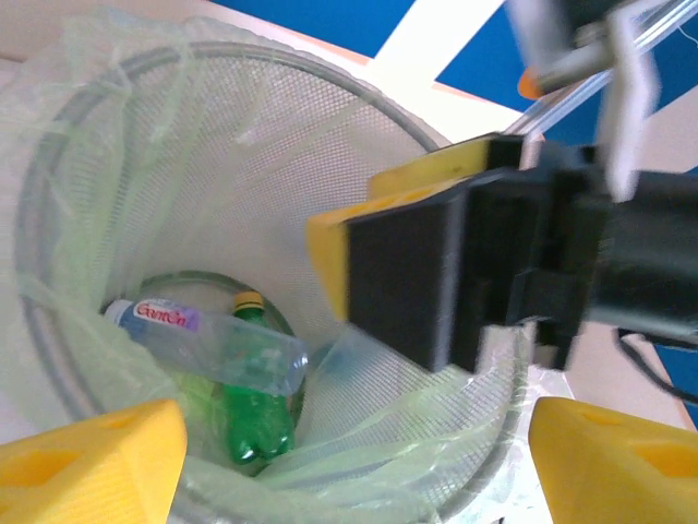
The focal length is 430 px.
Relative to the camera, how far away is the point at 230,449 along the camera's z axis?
390 mm

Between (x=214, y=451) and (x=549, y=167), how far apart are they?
379 mm

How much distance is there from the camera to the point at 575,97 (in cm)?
78.3

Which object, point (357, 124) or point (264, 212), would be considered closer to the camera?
point (357, 124)

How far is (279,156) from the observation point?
0.319m

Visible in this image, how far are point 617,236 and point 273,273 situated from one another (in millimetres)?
354

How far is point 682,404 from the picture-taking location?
66.1cm

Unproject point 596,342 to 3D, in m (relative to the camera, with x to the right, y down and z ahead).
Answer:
(0.443, 0.145, 0.765)

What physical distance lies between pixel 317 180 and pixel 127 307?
0.206 metres

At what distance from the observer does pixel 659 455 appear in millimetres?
70

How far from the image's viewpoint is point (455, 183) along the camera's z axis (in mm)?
132

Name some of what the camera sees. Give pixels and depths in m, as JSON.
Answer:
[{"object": "green bottle", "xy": [252, 409], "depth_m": 0.394}]

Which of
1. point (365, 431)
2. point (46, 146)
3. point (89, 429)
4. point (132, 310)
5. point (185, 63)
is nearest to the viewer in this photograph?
point (89, 429)

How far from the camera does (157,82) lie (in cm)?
20.9

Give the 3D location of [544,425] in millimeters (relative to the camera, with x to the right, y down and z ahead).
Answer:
(40, 33, 87)

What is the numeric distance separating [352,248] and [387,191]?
9.0 cm

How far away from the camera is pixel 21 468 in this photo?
68 mm

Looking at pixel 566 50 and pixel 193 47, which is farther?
pixel 193 47
